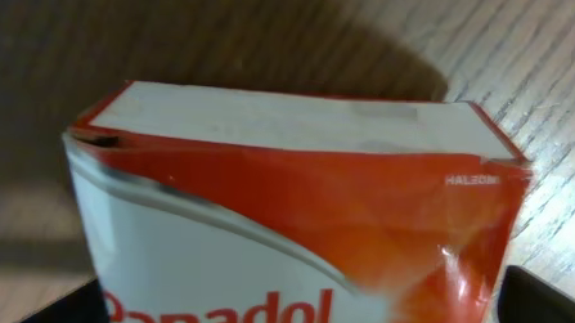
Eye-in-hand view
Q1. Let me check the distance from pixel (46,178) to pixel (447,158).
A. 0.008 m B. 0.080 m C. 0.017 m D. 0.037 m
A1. B. 0.080 m

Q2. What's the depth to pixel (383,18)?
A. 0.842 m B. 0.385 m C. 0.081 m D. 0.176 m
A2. C. 0.081 m

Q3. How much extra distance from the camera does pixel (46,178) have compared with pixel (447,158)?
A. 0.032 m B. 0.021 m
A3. A. 0.032 m

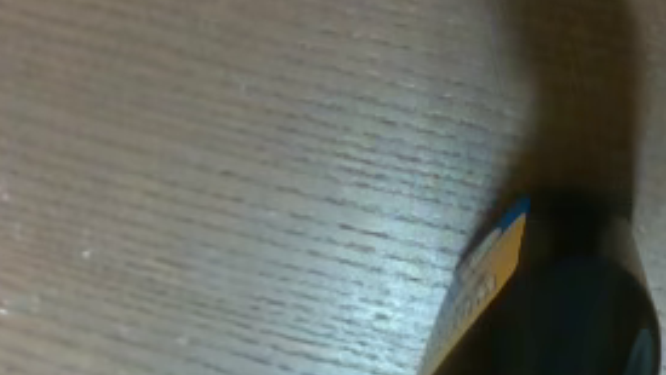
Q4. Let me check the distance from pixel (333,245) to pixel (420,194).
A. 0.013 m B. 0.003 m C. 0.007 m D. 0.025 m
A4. D. 0.025 m

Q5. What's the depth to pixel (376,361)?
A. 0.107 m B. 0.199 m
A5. B. 0.199 m

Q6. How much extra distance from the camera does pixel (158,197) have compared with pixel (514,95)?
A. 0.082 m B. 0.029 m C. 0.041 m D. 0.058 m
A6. B. 0.029 m

